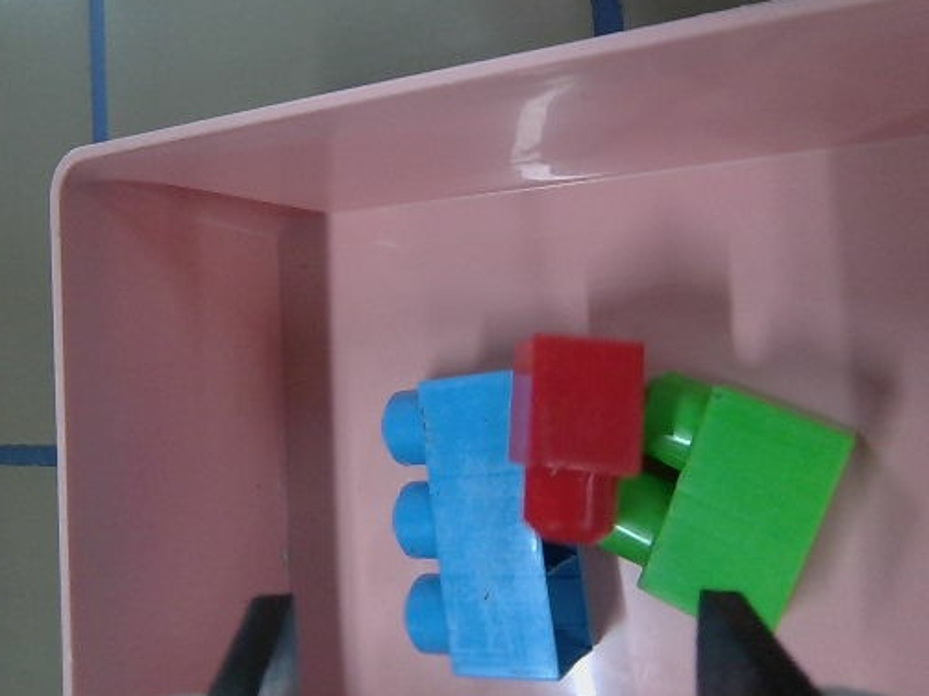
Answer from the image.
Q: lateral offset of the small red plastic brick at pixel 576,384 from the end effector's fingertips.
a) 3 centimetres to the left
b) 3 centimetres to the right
b
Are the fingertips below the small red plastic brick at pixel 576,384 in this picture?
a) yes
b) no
a
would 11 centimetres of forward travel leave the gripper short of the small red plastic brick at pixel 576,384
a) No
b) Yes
a
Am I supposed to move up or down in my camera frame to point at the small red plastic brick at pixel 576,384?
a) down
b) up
b
